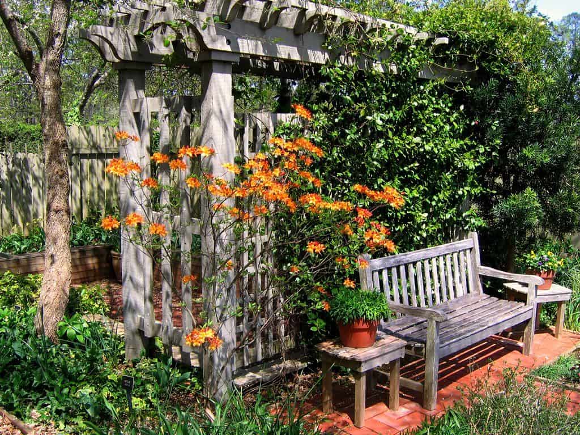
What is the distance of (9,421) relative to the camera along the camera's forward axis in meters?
3.07

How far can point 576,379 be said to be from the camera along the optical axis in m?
4.48

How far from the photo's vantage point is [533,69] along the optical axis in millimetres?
5547

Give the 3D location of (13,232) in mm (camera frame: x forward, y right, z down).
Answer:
(7672, -3833, 208)

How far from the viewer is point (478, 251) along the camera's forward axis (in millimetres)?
5465

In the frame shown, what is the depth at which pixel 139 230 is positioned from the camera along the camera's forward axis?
153 inches

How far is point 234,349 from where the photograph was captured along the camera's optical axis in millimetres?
3598

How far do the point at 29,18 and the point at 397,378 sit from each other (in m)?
6.83

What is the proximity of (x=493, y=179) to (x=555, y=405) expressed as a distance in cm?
328

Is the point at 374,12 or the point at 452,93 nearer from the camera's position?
the point at 374,12

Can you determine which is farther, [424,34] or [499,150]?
[499,150]

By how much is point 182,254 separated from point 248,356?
0.91 metres

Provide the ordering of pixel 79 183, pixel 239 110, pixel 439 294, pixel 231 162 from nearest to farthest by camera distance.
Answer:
pixel 231 162 → pixel 239 110 → pixel 439 294 → pixel 79 183

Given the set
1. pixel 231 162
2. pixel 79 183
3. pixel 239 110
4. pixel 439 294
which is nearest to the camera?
pixel 231 162

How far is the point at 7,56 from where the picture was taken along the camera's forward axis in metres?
12.7

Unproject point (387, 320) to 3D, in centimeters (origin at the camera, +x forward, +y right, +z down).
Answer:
(438, 77, 82)

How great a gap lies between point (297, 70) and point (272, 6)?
135cm

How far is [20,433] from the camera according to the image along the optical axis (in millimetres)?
2961

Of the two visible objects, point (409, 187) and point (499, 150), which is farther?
point (499, 150)

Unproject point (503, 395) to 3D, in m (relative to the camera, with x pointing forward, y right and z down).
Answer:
(3.19, 1.24, 1.03)

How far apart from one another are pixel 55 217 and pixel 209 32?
190 centimetres

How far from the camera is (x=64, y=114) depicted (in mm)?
15008

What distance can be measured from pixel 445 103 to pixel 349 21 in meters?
1.57
